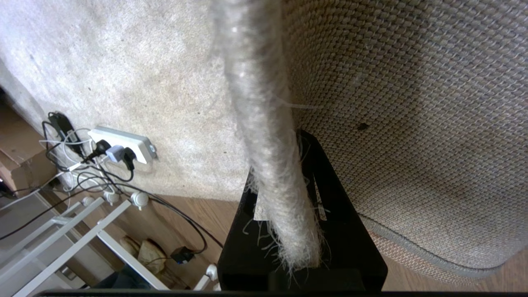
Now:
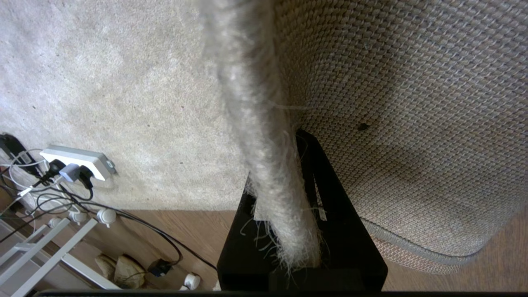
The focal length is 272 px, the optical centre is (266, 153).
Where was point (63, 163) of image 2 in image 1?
[109, 144]
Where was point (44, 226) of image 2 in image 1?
[78, 203]
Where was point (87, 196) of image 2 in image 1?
[126, 177]
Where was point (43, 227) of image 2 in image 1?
[77, 204]
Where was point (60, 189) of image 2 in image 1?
[100, 169]
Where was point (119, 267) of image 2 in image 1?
[142, 251]
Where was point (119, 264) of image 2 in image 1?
[142, 248]
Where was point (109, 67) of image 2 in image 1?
[170, 53]
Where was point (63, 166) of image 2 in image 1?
[109, 147]
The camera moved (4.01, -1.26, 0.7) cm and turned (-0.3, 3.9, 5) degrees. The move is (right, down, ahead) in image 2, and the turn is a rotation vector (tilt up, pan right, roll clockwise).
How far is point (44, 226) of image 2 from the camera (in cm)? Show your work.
In image 1: (78, 203)
Lens distortion: small
Without the rotation = (78, 203) rotated by (0.3, -3.9, -5) degrees = (55, 222)
Shift in x = 55 - 44 = 11 px
Pixels from centre = 55 - 266 = -211 px
Depth = (focal length · move right - pixels from centre · move ahead) / shift = (272 · 4.01 - (-211) · 0.7) / 11 = (1090.72 - (-147.7)) / 11 = 1238.42 / 11 = 112.6 cm
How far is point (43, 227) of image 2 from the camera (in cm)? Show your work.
In image 1: (77, 204)
Lens distortion: small
Without the rotation = (77, 204) rotated by (0.3, -3.9, -5) degrees = (54, 223)
Shift in x = 54 - 43 = 11 px
Pixels from centre = 54 - 266 = -212 px
Depth = (focal length · move right - pixels from centre · move ahead) / shift = (272 · 4.01 - (-212) · 0.7) / 11 = (1090.72 - (-148.4)) / 11 = 1239.12 / 11 = 112.6 cm
